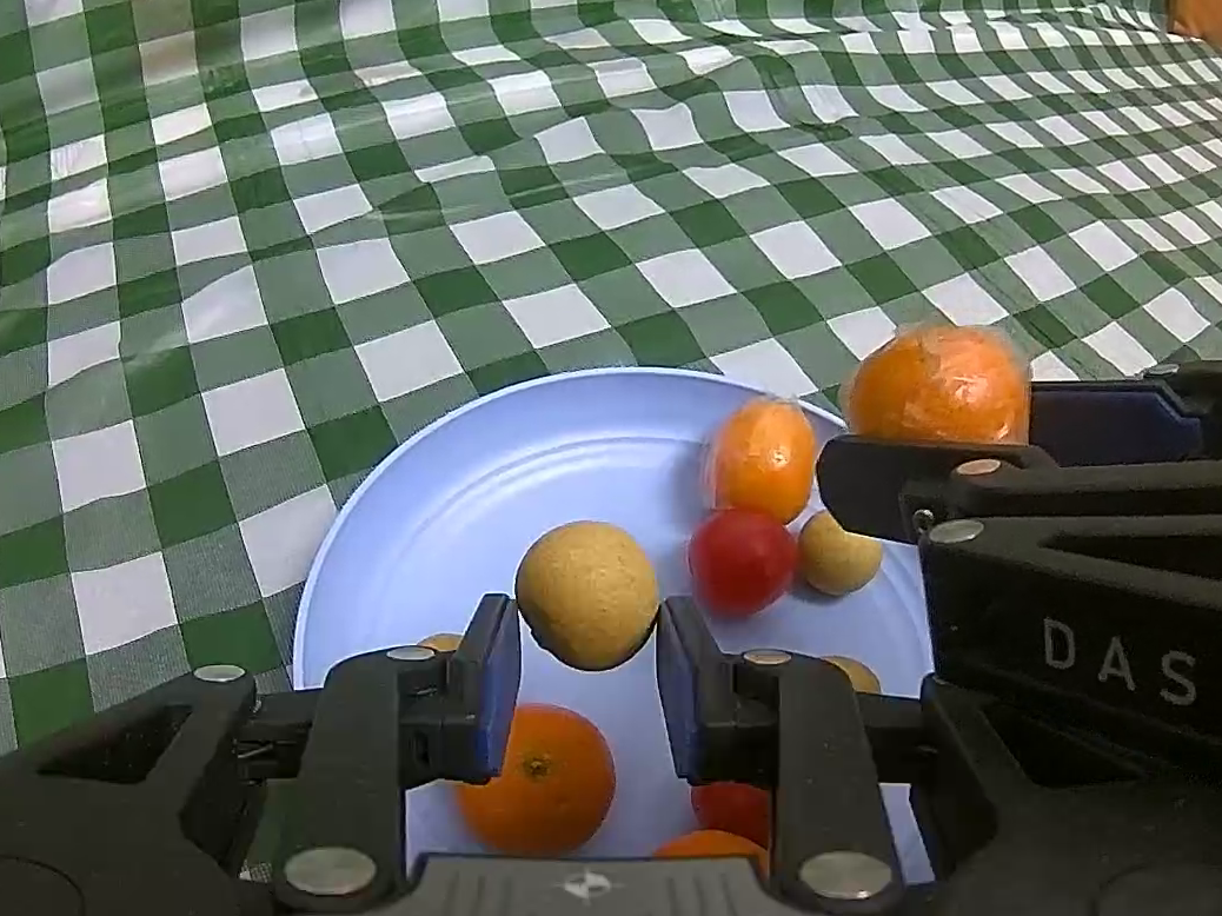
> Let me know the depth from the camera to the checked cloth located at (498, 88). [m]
The checked cloth located at (498, 88) sits about 0.466 m away.
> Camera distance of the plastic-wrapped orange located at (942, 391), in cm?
About 15.8 cm.
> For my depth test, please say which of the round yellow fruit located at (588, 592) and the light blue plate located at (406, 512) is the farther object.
The light blue plate is further.
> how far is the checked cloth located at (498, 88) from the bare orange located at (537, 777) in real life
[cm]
It comes to 38.4 cm.
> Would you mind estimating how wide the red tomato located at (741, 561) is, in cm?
roughly 3.2 cm
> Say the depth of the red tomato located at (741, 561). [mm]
I'd estimate 246 mm.
